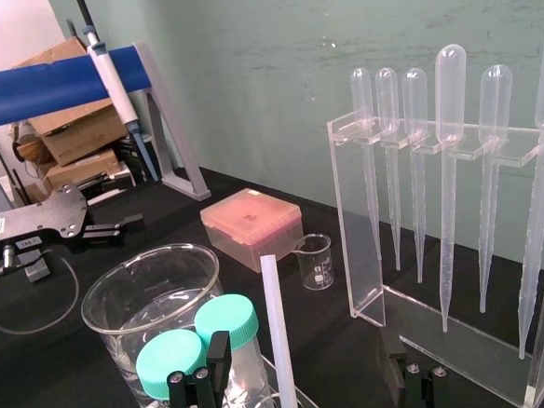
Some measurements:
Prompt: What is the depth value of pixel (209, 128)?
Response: 1330 mm

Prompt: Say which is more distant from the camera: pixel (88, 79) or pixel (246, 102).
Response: Pixel (246, 102)

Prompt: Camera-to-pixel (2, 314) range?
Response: 470 mm

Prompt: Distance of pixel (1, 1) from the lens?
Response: 2044 mm

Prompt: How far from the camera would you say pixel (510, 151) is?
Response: 185 mm

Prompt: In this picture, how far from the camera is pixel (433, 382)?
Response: 138 mm

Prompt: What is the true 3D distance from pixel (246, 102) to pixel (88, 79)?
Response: 559 mm

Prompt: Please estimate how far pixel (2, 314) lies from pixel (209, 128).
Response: 962 mm

